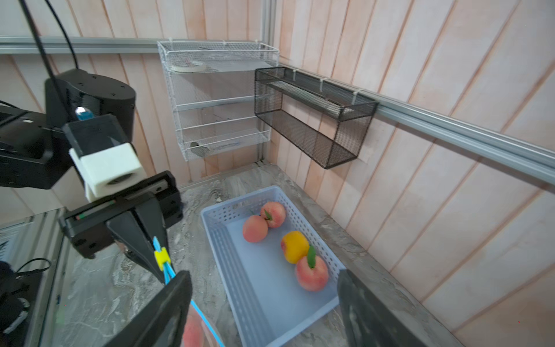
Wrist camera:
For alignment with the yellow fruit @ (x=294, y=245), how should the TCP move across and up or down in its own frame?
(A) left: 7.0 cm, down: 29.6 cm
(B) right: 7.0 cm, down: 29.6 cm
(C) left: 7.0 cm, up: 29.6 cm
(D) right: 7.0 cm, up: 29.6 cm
B
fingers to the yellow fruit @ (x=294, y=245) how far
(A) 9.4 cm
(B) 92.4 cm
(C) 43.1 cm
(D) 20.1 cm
C
